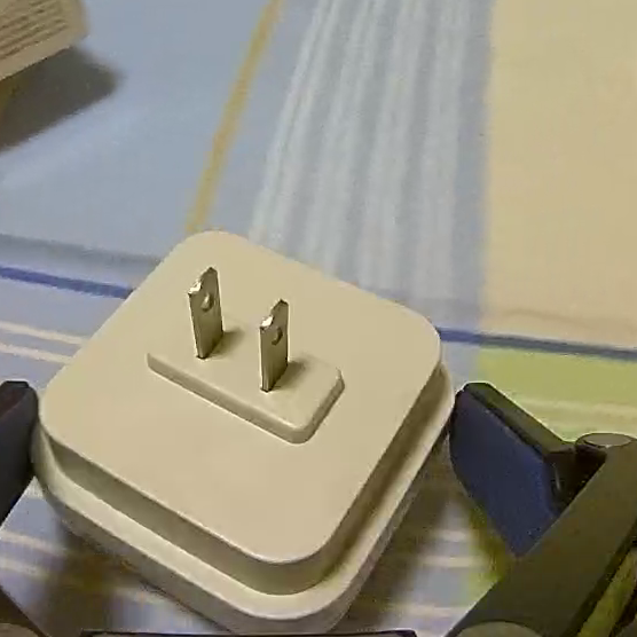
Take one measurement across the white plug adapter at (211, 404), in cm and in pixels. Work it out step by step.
Physical size ≈ 5.6 cm
Edge pixels: (94, 333), (402, 521)
Size in the image = sqrt((402 - 94)^2 + (521 - 333)^2) = 361 px
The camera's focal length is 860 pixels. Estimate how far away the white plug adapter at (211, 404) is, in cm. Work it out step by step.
Depth = focal length * physical size / size in the image = 860 * 5.6 / 361 = 13.3 cm
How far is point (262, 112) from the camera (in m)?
0.253
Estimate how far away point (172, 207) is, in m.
0.228
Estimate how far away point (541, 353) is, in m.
0.195
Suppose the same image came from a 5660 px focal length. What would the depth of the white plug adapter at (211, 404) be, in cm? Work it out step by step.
Depth = focal length * physical size / size in the image = 5660 * 5.6 / 361 = 87.8 cm
